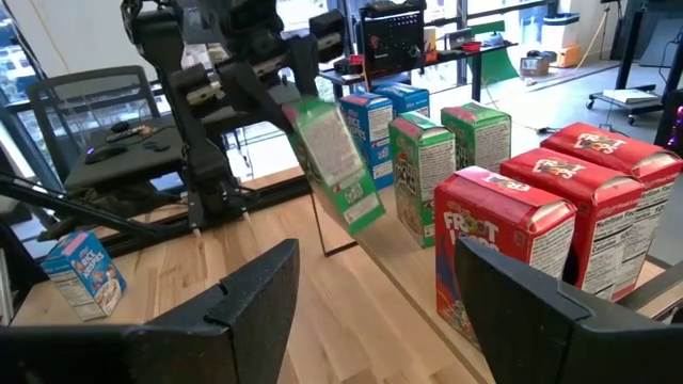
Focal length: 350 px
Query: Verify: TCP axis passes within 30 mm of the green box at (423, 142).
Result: no
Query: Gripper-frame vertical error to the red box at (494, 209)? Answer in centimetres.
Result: It's 2.4 cm down in the gripper's frame.
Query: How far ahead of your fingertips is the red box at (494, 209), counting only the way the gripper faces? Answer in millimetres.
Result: Roughly 89 mm.
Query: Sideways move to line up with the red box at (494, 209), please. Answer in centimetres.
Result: That's 7.4 cm to the right.
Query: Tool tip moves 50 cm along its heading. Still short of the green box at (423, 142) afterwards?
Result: no
